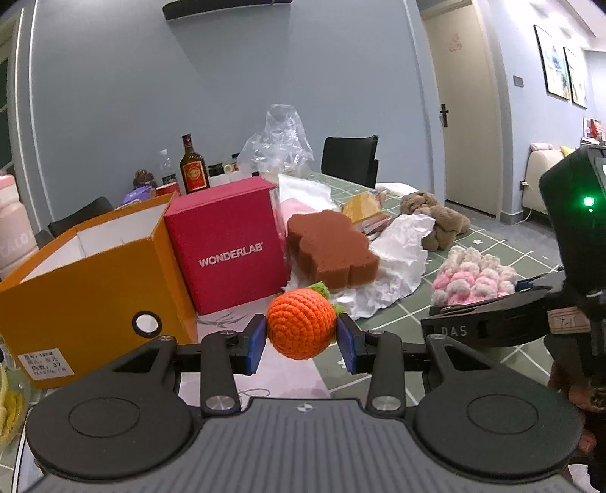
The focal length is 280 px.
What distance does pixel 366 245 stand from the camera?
0.29 meters

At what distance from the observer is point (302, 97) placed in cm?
115.6

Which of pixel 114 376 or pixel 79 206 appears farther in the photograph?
pixel 79 206

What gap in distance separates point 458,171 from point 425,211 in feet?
9.39

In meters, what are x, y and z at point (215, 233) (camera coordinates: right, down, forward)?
(-0.087, -0.022, 0.272)

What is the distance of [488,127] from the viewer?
2024mm

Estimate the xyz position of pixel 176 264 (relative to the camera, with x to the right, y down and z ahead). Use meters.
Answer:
(-0.126, 0.009, 0.262)

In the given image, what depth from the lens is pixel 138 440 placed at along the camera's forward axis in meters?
0.04

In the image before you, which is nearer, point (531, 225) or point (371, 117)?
point (371, 117)

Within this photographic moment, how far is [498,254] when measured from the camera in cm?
30.6

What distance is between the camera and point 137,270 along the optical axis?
0.19 m

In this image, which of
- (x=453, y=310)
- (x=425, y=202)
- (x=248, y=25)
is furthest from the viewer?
(x=248, y=25)

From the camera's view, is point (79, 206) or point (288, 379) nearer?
point (288, 379)

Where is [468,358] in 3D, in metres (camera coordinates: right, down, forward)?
(0.055, 0.034, 0.079)

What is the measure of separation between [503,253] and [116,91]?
1393 millimetres

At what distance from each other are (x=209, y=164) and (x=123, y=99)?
51.7 centimetres

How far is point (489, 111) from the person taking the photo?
192.8cm

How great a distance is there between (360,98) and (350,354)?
4.668ft

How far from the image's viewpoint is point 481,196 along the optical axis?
2.41 metres

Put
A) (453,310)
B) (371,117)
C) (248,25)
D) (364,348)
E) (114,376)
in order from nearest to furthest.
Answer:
(114,376) < (364,348) < (453,310) < (248,25) < (371,117)

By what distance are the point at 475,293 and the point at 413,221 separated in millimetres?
140

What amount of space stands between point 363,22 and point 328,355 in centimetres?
156.3

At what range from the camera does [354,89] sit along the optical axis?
121.4 centimetres
